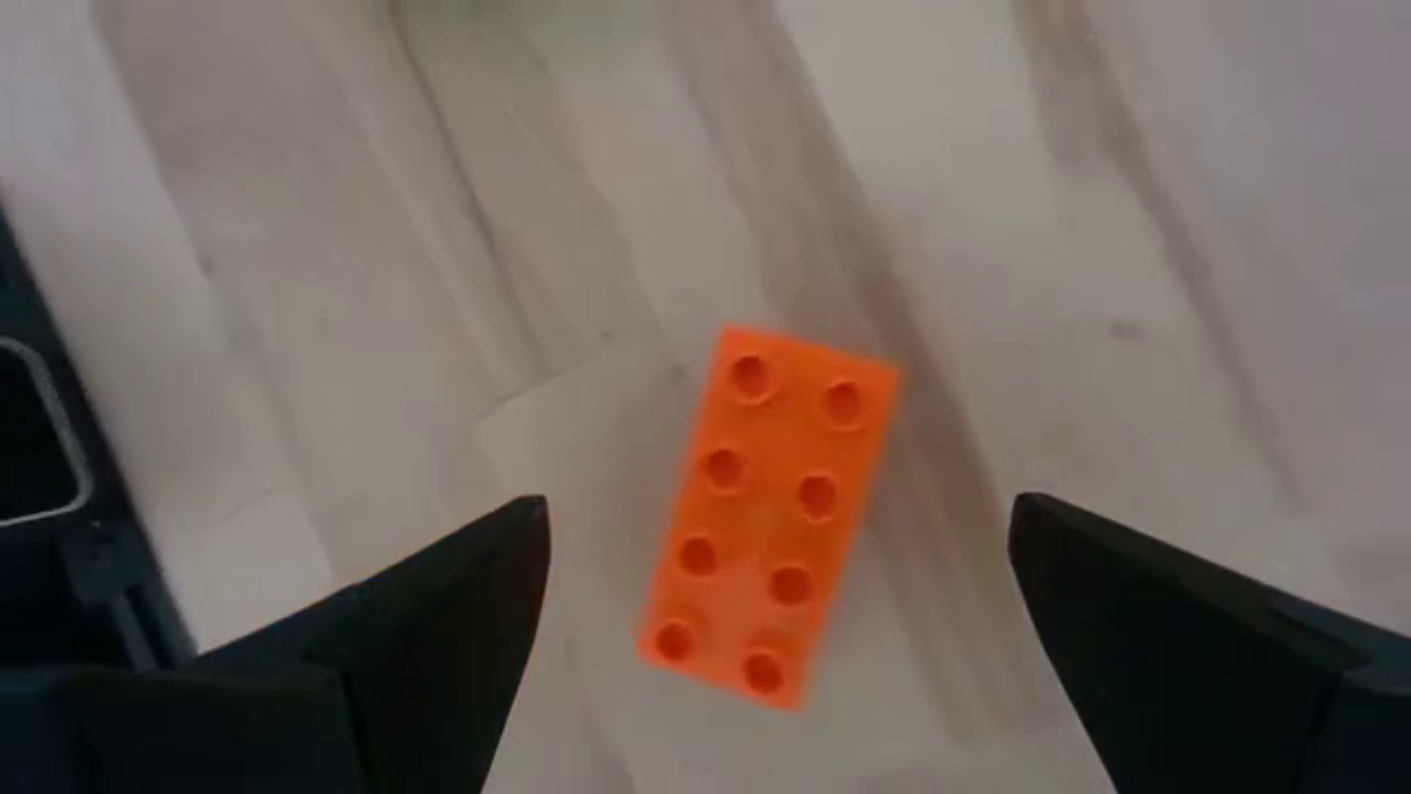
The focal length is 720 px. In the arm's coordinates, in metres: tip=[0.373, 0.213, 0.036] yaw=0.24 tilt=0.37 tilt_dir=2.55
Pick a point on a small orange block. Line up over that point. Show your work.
Small orange block: pixel (801, 398)
Spot straight below the gripper: (786, 507)
Error right in the image ≈ 0.001 m
Error up in the image ≈ 0.018 m
Image right, in the arm's axes = (cos(yaw), sin(yaw)) = (cos(0.24), sin(0.24)) = (0.971, 0.238)
Image up, in the arm's axes = (-sin(yaw), cos(yaw)) = (-0.238, 0.971)
Move = error right × image right + error up × image up = 0.001 × (0.971, 0.238) + 0.018 × (-0.238, 0.971) = (-0.003, 0.018) m
Target = tip + move = (0.373, 0.213) + (-0.003, 0.018) = (0.370, 0.231) m
Length of the move = √((-0.003)² + 0.018²) = 0.018 m
Lined up to begin with (within 0.02 m)? 0.018 < 0.02, so yes
